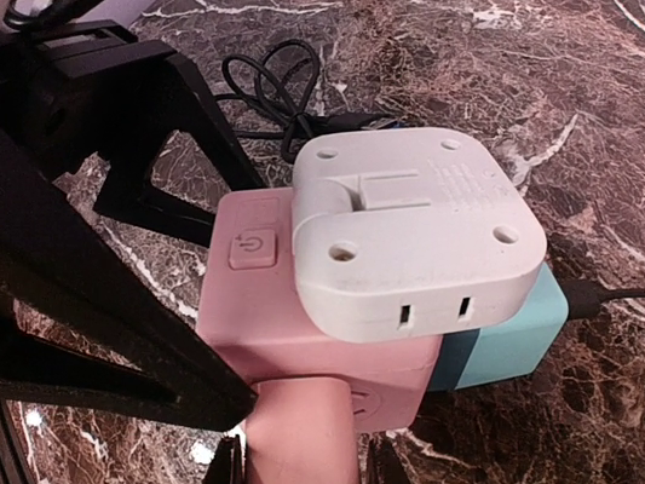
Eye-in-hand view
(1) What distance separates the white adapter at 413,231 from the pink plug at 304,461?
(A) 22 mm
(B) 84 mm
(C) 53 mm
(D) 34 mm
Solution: C
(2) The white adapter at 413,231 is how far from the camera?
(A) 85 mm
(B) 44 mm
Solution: A
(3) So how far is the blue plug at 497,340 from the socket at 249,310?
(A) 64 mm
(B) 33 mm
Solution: A
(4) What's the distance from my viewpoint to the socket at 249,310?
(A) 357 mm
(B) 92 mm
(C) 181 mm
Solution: B
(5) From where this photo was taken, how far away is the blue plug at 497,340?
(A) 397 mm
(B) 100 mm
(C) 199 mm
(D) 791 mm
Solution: B
